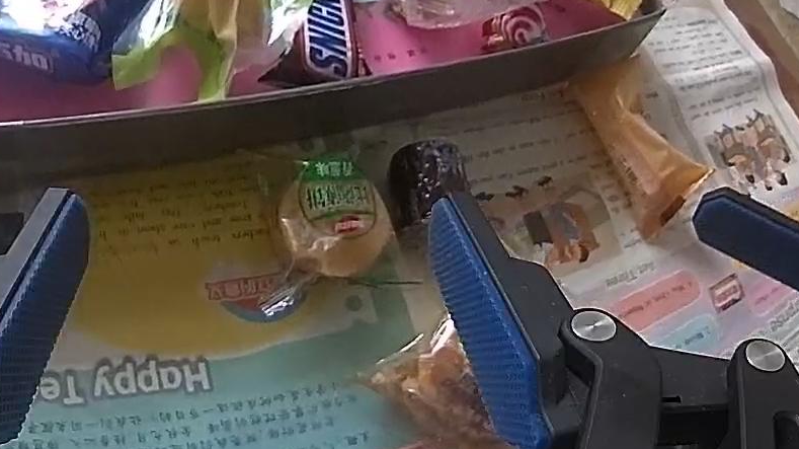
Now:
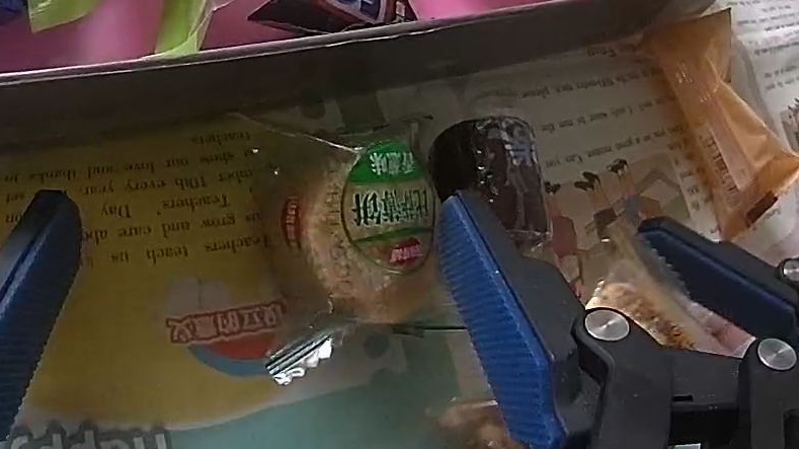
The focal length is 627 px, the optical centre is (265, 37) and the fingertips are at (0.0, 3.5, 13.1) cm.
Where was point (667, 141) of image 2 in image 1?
[589, 162]
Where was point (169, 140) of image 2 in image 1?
[207, 166]
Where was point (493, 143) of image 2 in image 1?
[428, 157]
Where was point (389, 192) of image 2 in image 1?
[334, 188]
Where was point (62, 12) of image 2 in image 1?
[135, 77]
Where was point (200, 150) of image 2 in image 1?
[228, 172]
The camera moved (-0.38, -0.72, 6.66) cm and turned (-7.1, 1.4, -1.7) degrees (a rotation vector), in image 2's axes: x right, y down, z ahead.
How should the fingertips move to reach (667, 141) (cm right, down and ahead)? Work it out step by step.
Match in image 1: (589, 162)
Lens distortion: too large to triangulate
Depth ≈ 17.0 cm
Right of the camera ≈ 13.0 cm
Down from the camera ≈ 3.3 cm
Offset = (right, down, depth) - fingertips = (13.0, 3.3, 17.0) - (0.0, 3.5, 13.1) = (13.0, -0.2, 3.9) cm
Is that point where the fingertips would close? no
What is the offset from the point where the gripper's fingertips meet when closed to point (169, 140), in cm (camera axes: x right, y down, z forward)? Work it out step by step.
Match in image 1: (207, 166)
Lens distortion: small
Corrected for the turn = (207, 166) rotated by (7.1, -1.4, 1.7) degrees = (190, 85)
Shift in y = 85 - 140 = -55 px
Pixels from centre = 85 - 37 = 48 px
Depth = (focal length · move down - pixels from centre · move ahead) / shift = (627 · (-0.72) - 48 · 6.66) / (-55) = (-451.44 - 319.68) / (-55) = -771.12 / (-55) = 14.0 cm
Right of the camera = (x - centre x) · depth / focal length = (169 - 265) · 14.0 / 627 = -2.1 cm
Down from the camera = (y - centre y) · depth / focal length = (140 - 37) · 14.0 / 627 = 2.3 cm
Offset = (right, down, depth) - fingertips = (-2.1, 2.3, 14.0) - (0.0, 3.5, 13.1) = (-2.1, -1.2, 0.9) cm
Is that point where the fingertips would close? maybe
